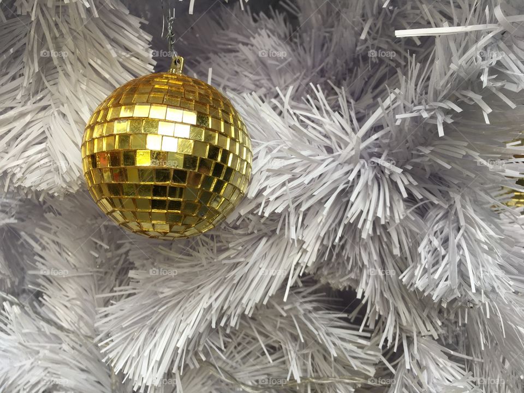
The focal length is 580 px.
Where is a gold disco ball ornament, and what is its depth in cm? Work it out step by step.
Pixel: (167, 156)
Opposite edges: (90, 118), (244, 192)
Span in pixels = sqrt((244 - 90)**2 + (192 - 118)**2) = 171 px
Real span ~ 8.0 cm
Depth = focal length * real span / span in pixels = 580 * 8.0 / 171 = 27.1 cm
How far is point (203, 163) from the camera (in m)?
0.27
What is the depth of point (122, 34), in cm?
34.2
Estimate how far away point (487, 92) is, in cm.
29.3
